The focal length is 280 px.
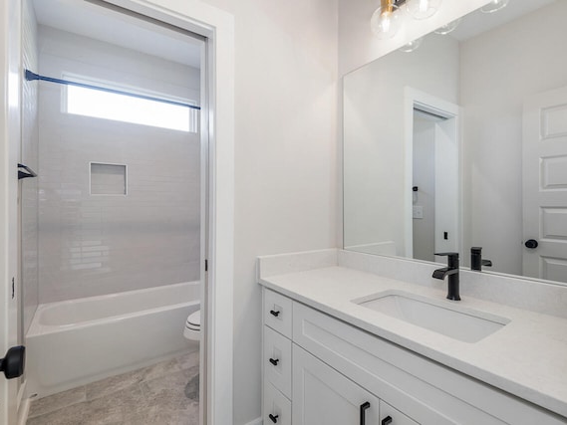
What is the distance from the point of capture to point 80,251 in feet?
7.92

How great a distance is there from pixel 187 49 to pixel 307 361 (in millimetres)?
2783

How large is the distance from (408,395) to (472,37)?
135 centimetres

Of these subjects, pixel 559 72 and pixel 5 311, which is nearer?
pixel 5 311

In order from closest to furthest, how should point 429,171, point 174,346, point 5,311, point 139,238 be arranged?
point 5,311, point 429,171, point 174,346, point 139,238

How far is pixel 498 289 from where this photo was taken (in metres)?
1.06

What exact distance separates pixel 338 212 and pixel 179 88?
7.36ft

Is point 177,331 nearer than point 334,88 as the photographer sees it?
No

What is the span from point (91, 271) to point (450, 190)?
279cm

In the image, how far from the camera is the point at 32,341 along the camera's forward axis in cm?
178

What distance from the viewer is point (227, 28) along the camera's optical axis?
1305 millimetres

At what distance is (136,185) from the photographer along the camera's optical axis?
2.69 meters

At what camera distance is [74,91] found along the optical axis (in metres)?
2.37

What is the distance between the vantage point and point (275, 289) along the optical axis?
1314 mm

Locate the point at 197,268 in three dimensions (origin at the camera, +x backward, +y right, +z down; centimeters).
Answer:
(-300, -92, 60)

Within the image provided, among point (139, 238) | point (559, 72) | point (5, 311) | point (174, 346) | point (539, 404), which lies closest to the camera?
point (539, 404)

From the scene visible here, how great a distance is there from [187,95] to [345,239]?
2.34m

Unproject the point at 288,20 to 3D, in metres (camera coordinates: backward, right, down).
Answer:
(-1.51, 0.03, -1.03)

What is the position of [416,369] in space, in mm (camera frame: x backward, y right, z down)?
(-751, 354, 421)

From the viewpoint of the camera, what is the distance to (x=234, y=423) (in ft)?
4.50

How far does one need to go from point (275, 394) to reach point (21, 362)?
1.04 meters

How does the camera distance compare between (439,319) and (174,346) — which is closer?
(439,319)

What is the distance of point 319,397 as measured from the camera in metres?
1.05
